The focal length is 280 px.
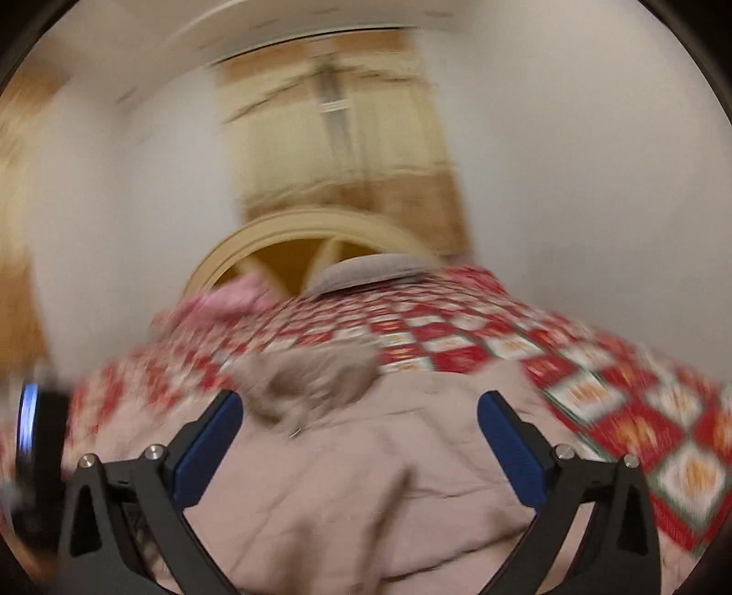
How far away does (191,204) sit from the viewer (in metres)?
1.680

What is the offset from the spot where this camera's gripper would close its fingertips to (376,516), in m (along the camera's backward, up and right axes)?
(-0.011, -0.090, 0.010)

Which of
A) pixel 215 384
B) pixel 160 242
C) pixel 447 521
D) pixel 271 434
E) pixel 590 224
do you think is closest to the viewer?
pixel 447 521

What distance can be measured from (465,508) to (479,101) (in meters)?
2.269

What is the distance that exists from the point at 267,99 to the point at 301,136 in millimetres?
451

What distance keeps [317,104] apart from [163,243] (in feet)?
4.955

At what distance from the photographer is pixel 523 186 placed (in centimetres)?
151.7

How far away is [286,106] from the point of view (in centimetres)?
152.6

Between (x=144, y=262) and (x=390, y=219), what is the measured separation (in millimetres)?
1912

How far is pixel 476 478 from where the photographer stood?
0.506 ft

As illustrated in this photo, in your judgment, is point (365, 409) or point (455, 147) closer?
point (365, 409)

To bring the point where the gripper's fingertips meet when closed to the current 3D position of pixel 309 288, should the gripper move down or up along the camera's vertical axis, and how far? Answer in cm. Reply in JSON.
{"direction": "up", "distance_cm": 16.8}

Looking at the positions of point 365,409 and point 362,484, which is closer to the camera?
point 362,484

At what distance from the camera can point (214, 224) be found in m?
1.708

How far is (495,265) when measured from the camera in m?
1.725

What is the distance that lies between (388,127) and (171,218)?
168.3 centimetres

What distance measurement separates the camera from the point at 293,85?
1486 millimetres

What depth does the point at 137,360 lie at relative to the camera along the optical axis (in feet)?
2.675

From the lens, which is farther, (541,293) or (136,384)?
(541,293)

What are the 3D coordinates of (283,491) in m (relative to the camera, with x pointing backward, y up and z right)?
(-0.183, -0.141, -0.059)

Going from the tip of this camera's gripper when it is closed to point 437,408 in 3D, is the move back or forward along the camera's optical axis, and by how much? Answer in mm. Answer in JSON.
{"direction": "forward", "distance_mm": 144}

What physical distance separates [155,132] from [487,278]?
277.8cm

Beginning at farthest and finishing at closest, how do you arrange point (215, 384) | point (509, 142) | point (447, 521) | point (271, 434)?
point (509, 142)
point (215, 384)
point (271, 434)
point (447, 521)

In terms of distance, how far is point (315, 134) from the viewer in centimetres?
157.2

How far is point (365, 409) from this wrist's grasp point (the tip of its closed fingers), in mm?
207

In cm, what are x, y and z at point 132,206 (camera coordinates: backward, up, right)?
(-166.1, 88.4, -188.3)

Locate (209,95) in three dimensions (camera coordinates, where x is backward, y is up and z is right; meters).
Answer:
(-1.493, 1.708, -1.175)
